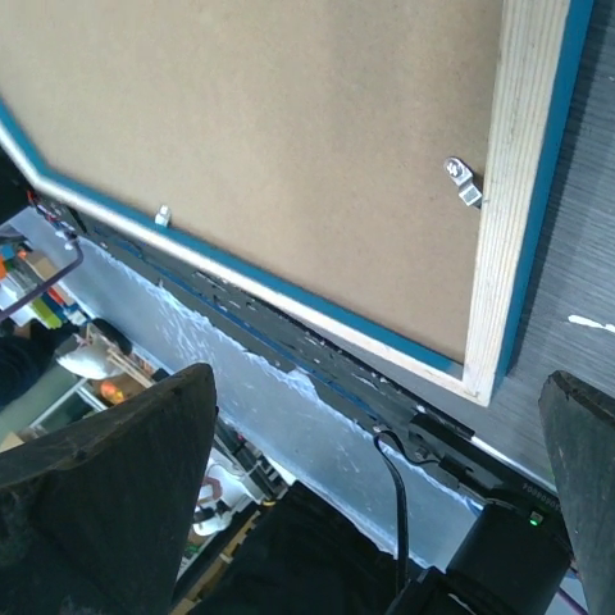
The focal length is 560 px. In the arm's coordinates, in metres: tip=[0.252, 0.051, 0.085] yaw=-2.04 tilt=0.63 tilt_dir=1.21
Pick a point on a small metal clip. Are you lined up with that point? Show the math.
Small metal clip: at (460, 173)
Spot straight below the gripper: (489, 246)
Offset right in the image ≈ -0.018 m
Offset up in the image ≈ 0.014 m
Image right, in the arm's axes = (cos(yaw), sin(yaw)) = (cos(-2.04), sin(-2.04)) = (-0.452, -0.892)
Image up, in the arm's axes = (-sin(yaw), cos(yaw)) = (0.892, -0.452)
Move = offset right · image right + offset up · image up = -0.018 · (-0.452, -0.892) + 0.014 · (0.892, -0.452) = (0.021, 0.010) m
Target = tip + move = (0.252, 0.051) + (0.021, 0.010) = (0.273, 0.061) m
Length of the move = √(0.021² + 0.010²) = 0.023 m
Lined up (within 0.02 m)? 0.023 ≥ 0.02, so no
